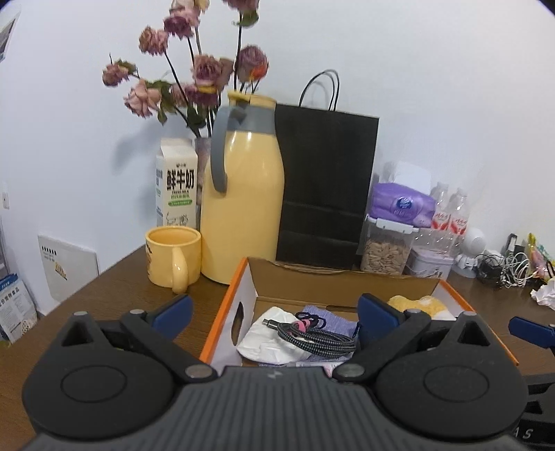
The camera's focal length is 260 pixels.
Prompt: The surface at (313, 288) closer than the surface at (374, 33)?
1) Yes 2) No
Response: 1

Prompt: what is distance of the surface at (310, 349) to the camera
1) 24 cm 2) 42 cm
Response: 1

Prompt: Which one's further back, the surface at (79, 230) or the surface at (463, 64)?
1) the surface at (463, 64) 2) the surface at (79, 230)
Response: 2

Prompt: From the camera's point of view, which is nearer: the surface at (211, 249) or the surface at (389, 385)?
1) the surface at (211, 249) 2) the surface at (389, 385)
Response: 2

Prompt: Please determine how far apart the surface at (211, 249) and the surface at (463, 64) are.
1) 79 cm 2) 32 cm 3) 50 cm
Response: 1

